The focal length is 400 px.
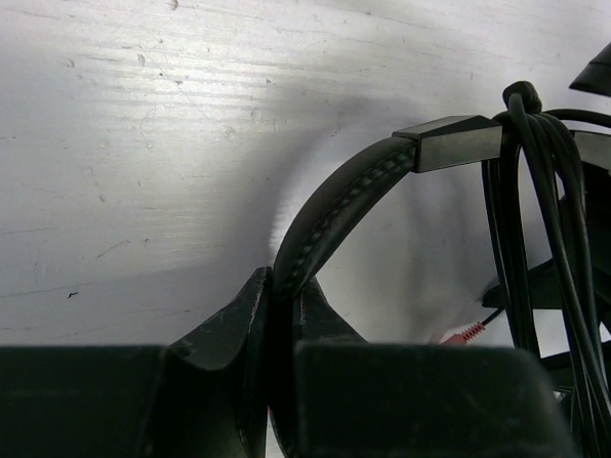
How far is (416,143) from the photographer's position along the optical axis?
0.365 feet

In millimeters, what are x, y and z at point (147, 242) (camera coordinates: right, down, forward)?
(-52, 4, 132)

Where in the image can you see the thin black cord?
(552, 215)

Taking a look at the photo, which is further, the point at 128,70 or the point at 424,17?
the point at 424,17

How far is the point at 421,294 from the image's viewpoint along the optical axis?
0.690ft

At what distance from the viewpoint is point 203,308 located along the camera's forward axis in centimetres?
14.8

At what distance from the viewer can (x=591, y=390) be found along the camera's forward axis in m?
0.132

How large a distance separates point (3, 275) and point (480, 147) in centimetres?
14.3

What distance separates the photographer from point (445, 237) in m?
0.209

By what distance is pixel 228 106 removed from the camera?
0.135 m

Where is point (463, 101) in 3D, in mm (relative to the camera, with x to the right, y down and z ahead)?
(76, -61, 192)

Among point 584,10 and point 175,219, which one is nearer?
point 175,219

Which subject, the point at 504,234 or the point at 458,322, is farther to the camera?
the point at 458,322

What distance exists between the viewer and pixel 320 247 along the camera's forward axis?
0.109 m

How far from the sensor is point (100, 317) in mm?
130

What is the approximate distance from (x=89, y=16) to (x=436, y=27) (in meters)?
0.135

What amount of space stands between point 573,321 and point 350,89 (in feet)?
0.366

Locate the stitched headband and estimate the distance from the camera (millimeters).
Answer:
(334, 204), 108 millimeters

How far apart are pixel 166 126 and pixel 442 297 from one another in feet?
0.548
